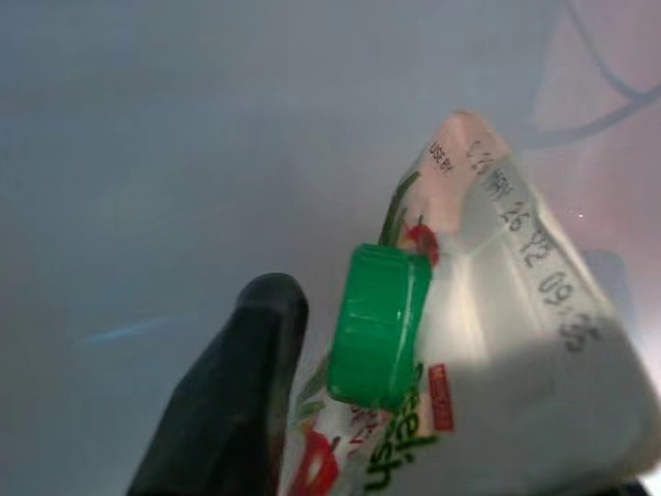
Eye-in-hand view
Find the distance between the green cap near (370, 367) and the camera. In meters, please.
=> 0.073m
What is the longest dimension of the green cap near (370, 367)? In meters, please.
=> 0.029m
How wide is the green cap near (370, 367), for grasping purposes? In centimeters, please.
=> 1.4cm
